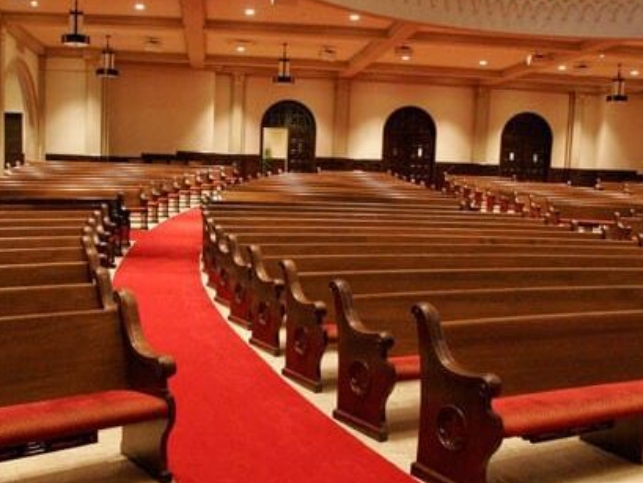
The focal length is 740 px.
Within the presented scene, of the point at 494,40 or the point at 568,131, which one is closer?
the point at 494,40

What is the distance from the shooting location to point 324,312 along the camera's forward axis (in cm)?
389

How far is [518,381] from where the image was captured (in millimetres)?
3146

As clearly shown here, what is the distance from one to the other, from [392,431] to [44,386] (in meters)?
1.55

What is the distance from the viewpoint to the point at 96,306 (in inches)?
130

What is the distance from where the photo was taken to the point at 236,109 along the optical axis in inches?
889

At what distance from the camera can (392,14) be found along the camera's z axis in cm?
1395

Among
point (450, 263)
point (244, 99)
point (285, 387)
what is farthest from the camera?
point (244, 99)

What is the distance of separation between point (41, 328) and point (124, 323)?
1.08 ft

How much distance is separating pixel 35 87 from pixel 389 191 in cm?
1264

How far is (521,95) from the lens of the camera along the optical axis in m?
24.2

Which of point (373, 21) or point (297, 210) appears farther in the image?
point (373, 21)

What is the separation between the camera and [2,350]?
268 centimetres

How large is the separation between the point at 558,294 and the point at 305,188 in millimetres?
7749

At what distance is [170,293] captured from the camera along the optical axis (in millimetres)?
6219

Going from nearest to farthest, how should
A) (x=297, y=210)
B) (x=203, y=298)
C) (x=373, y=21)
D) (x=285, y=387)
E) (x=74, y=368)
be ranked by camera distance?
1. (x=74, y=368)
2. (x=285, y=387)
3. (x=203, y=298)
4. (x=297, y=210)
5. (x=373, y=21)

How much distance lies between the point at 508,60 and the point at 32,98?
1287cm

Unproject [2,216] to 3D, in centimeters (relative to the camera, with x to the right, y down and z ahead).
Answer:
(-265, -21, 603)

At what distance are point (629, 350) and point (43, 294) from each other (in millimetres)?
2670

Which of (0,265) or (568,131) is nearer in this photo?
(0,265)

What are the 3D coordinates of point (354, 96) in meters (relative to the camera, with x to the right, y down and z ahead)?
(1.01, -4.50, 23.36)

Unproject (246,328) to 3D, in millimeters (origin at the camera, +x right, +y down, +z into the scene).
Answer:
(-532, 609, 5201)

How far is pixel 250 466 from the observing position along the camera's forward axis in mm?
2920
